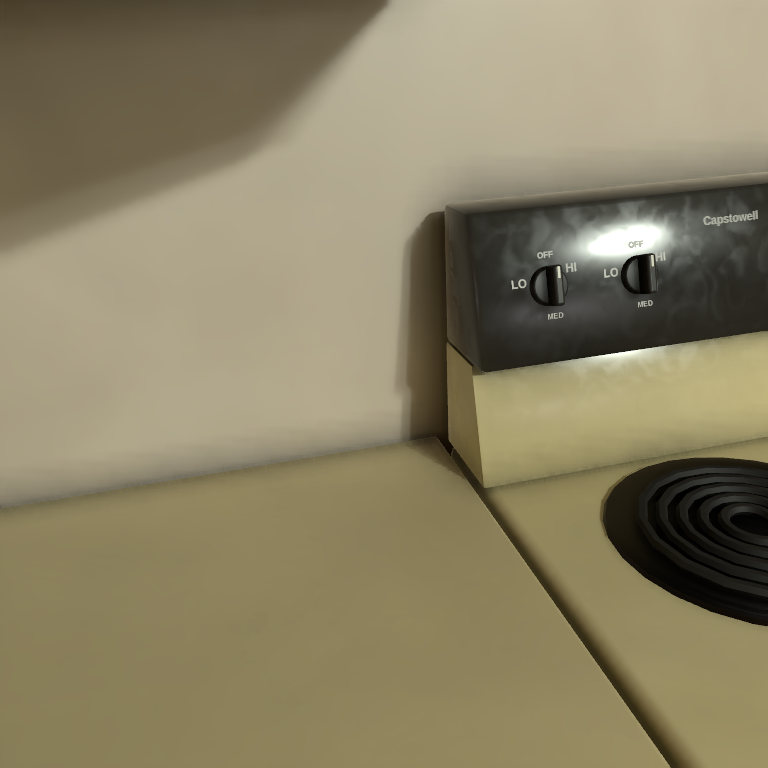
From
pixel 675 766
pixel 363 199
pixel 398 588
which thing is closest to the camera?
pixel 675 766

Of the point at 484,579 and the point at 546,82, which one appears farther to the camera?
the point at 546,82

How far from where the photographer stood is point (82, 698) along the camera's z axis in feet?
1.50

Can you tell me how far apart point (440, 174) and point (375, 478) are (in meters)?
0.28

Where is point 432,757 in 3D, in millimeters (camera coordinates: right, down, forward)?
(27, 206, 404)

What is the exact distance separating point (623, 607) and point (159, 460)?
1.417ft

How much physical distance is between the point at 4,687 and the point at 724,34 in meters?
0.79

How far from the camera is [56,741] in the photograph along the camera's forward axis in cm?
42.8

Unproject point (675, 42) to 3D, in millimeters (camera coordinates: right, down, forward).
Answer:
(266, -311, 667)

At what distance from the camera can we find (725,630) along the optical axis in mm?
478

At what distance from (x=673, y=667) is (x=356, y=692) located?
0.20 metres

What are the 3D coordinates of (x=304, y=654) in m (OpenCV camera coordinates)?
(-0.052, 0.178, 0.481)

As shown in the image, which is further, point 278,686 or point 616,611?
point 616,611

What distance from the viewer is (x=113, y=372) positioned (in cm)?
65.4

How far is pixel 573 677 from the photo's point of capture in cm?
45.1

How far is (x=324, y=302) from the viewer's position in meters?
0.68

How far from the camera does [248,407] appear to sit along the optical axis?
69.8 cm

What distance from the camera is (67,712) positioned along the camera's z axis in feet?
1.47

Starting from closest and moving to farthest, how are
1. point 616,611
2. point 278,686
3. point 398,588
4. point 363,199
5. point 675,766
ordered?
point 675,766
point 278,686
point 616,611
point 398,588
point 363,199

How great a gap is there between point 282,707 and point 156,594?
0.510 feet

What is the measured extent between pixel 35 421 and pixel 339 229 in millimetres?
321

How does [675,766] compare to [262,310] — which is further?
[262,310]

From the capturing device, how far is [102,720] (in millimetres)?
440
